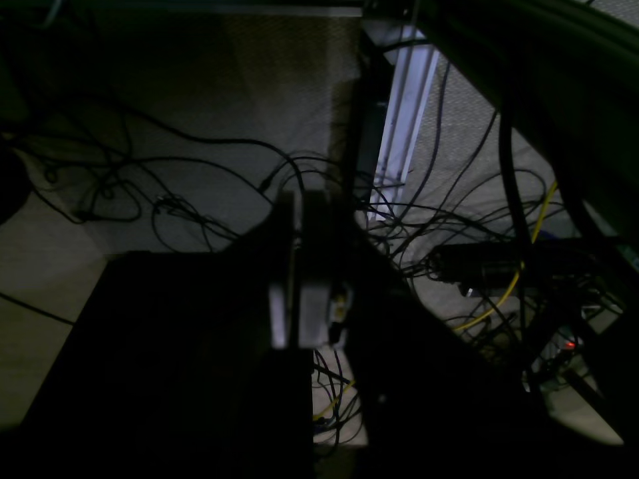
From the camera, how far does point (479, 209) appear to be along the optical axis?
0.735 metres

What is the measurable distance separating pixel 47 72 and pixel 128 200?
0.830ft

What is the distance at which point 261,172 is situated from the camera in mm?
676

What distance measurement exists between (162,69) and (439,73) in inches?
16.97

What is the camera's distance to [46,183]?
70.0 centimetres

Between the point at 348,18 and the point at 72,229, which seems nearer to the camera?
the point at 348,18

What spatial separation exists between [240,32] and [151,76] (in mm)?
162

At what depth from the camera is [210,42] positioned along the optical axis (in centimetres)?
53.1

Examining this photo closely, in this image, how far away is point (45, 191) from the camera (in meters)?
0.709

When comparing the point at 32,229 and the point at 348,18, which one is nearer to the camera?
the point at 348,18

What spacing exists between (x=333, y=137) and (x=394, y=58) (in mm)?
155

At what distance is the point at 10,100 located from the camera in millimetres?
590

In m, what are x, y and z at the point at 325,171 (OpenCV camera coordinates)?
(0.011, -0.125, 0.673)

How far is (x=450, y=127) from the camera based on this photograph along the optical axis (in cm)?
62.3

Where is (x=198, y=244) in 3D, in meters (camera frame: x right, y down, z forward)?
(-0.270, 0.011, 0.793)

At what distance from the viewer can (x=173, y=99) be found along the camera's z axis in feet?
1.925

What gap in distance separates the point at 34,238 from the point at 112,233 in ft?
0.616

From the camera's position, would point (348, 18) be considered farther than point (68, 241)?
No

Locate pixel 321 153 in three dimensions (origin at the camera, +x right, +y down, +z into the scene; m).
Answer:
(0.003, -0.154, 0.648)

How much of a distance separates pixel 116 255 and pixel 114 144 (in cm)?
29.1

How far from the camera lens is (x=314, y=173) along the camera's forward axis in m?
0.675
